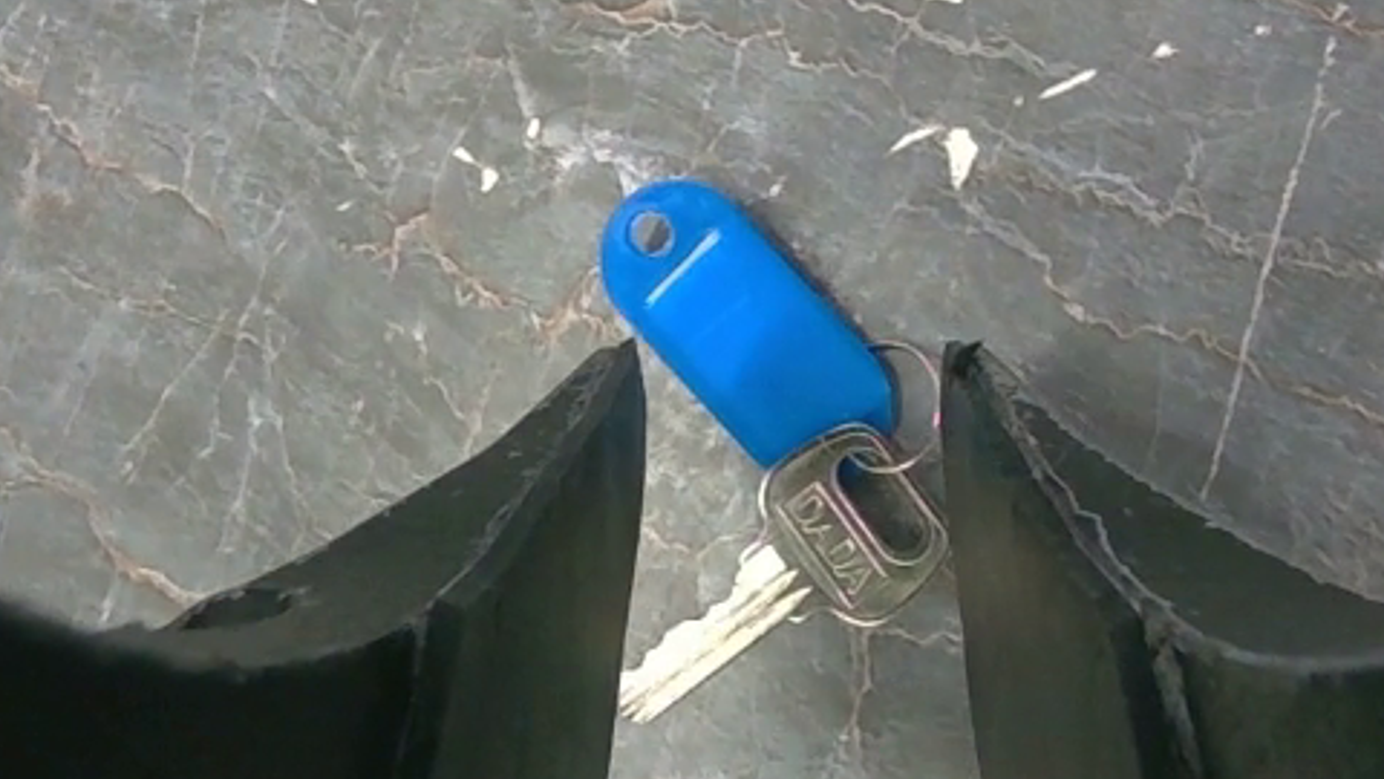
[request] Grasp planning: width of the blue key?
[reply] 2.2 cm
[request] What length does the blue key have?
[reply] 4.3 cm
